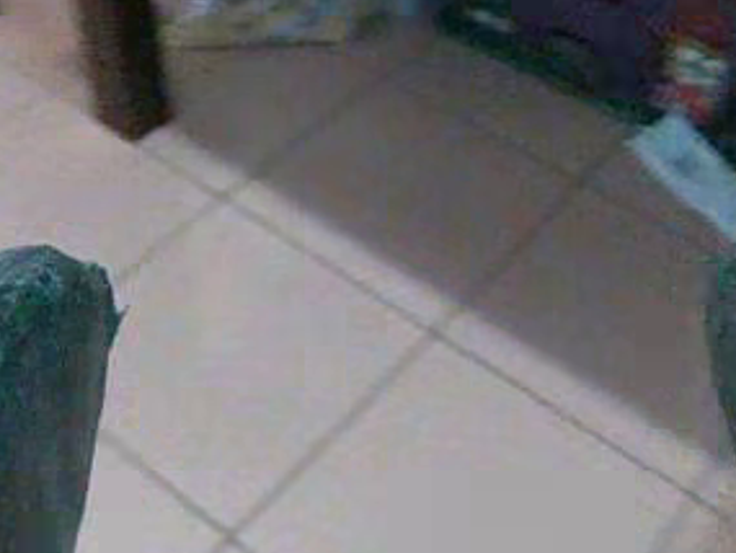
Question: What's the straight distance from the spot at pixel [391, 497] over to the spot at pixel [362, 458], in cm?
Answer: 4.4 cm

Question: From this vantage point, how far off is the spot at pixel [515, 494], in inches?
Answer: 34.5 in

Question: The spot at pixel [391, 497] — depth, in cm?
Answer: 87.2 cm

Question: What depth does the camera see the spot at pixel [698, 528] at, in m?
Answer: 0.862 m

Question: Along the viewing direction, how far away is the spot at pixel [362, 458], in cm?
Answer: 89.6 cm

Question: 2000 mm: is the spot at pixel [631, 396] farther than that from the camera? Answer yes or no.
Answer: no

